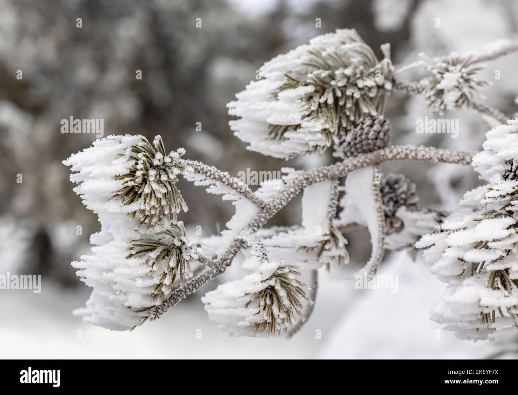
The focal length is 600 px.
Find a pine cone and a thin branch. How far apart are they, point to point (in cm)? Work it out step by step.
Pine cone: at (397, 199), depth ≈ 46.0 cm
Thin branch: at (294, 189), depth ≈ 38.6 cm
Offset across the image ≈ 8.3 cm
Depth offset = 46.0 − 38.6 = 7.4 cm
Distance = √(offset across the image² + depth offset²) = √(8.3² + 7.4²) = 11.1 cm
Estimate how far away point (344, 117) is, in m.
0.410
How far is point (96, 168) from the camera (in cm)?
32.4
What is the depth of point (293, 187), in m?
0.386
